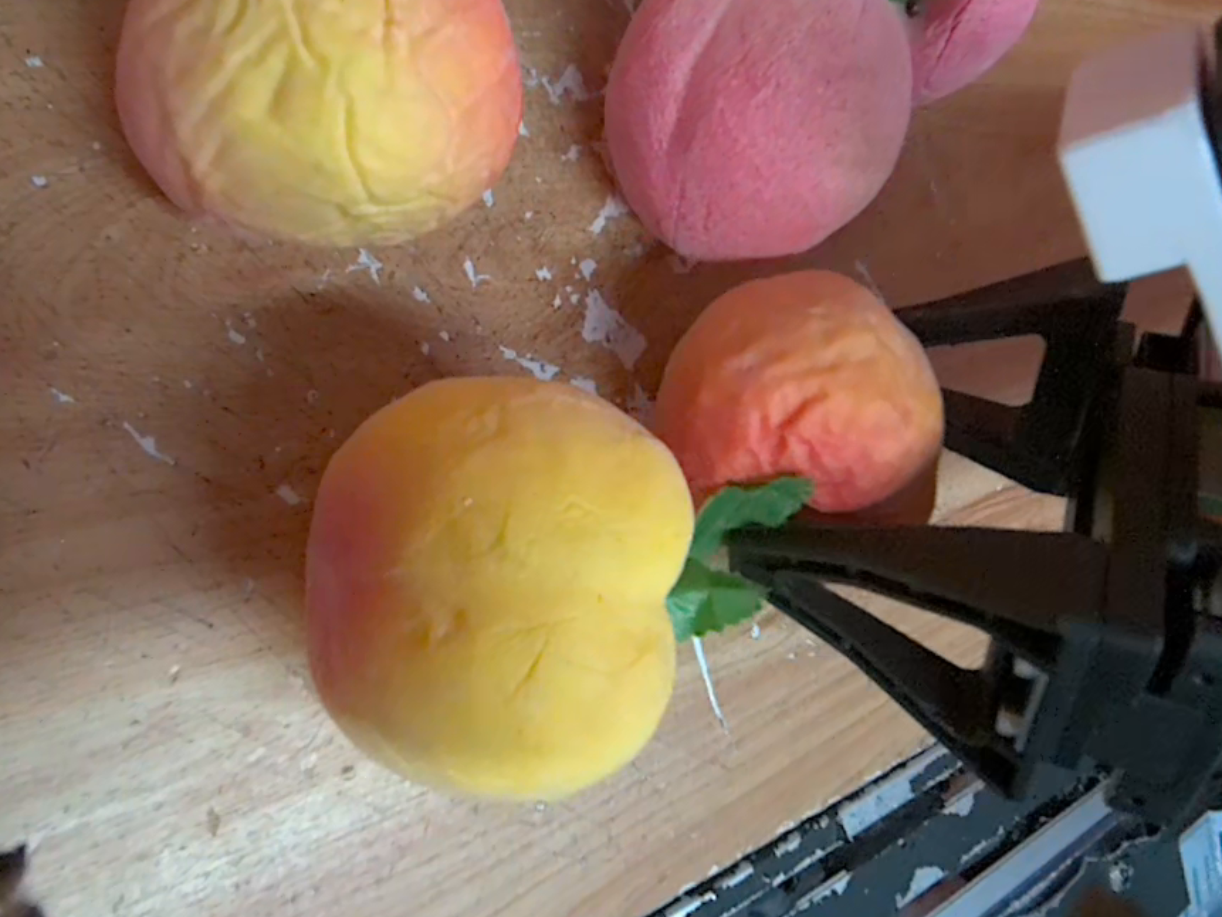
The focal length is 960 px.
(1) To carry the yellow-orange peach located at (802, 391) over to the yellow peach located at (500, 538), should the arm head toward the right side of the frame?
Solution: no
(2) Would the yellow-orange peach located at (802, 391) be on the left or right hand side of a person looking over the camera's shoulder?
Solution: right
